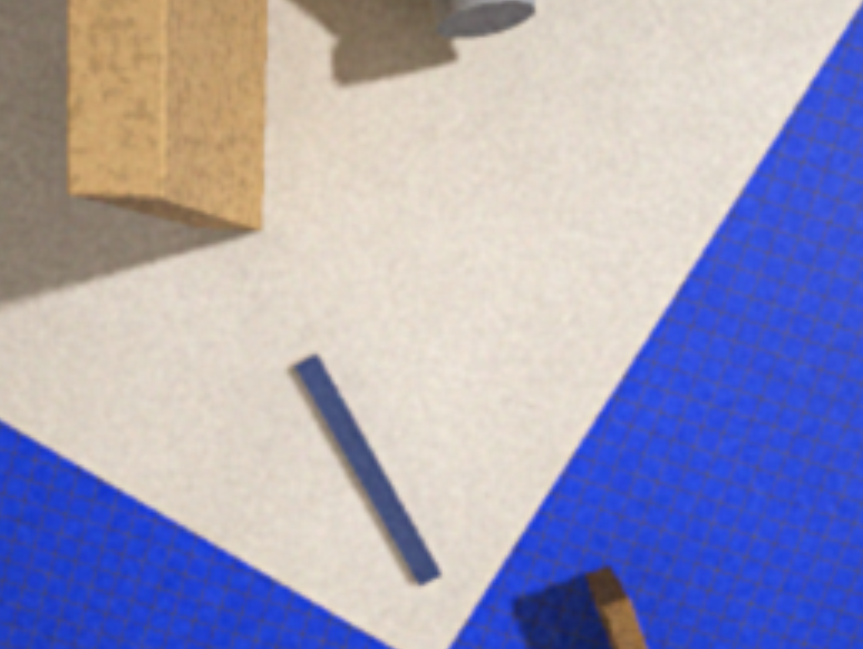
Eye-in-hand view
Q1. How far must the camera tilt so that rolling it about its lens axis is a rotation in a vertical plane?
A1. 87 deg.

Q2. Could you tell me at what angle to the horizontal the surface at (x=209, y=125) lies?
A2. 90 deg.

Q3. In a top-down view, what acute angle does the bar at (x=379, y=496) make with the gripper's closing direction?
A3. 61 deg.

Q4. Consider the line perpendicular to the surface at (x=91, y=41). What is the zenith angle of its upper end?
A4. 0 deg.

